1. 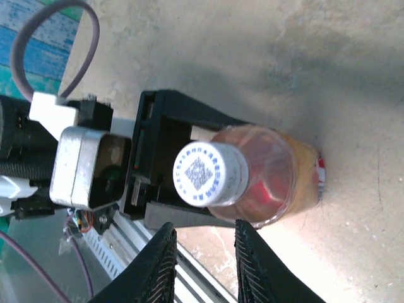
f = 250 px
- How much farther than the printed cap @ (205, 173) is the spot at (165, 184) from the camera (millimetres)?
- Roughly 83 mm
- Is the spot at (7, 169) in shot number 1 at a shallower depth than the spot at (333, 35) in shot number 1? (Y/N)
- Y
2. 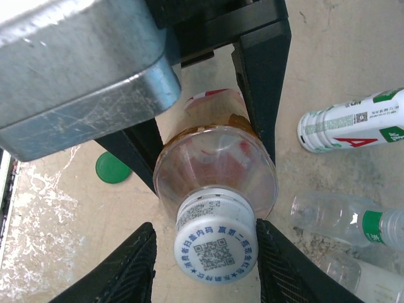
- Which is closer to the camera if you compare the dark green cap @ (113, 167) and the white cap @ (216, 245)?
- The white cap
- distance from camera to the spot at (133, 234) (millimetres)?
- Roughly 81 mm
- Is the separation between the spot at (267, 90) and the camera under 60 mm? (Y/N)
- N
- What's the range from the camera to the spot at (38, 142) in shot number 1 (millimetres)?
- Roughly 186 mm
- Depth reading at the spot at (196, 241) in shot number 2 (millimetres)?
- Roughly 86 mm
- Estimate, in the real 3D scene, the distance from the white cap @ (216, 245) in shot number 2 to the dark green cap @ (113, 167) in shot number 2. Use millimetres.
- Roughly 237 mm
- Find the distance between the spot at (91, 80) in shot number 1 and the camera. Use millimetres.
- Roughly 524 mm
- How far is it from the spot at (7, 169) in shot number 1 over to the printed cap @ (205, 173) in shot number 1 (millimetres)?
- Roughly 154 mm
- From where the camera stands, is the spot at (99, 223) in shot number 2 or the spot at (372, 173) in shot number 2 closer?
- The spot at (99, 223) in shot number 2
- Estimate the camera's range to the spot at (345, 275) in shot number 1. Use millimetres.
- Roughly 234 mm
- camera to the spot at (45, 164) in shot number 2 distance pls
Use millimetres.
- Roughly 274 mm
